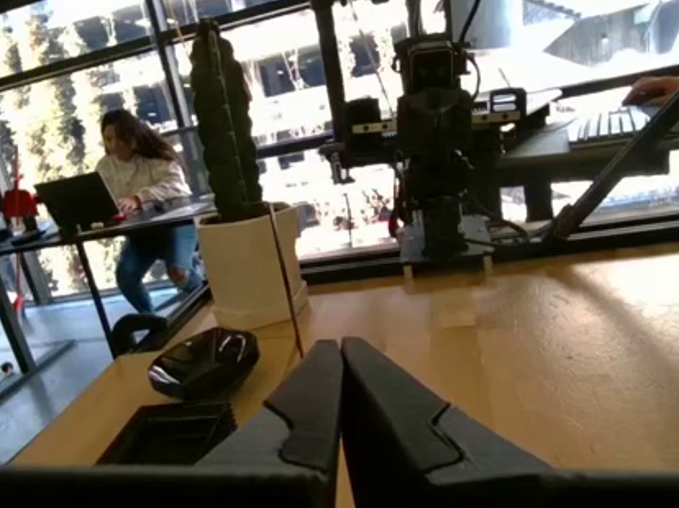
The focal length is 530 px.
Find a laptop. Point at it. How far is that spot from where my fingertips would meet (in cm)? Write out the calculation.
Where the fingertips would meet: pixel (341, 364), depth ≈ 11.0 cm
Laptop: pixel (74, 202), depth ≈ 210.9 cm
Ahead = object depth - fingertip depth = 210.9 - 11.0 = 199.9 cm
Right of the fingertips ≈ -87.6 cm
Down from the fingertips ≈ -29.7 cm
Distance = sqrt(ahead^2 + right^2 + down^2) = sqrt(199.9^2 + (-87.6)^2 + (-29.7)^2) = 220.3 cm
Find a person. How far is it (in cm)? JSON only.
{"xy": [143, 179], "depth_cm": 255.2}
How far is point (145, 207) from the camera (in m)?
2.330
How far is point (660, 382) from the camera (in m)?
0.401
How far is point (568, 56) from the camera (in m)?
2.715
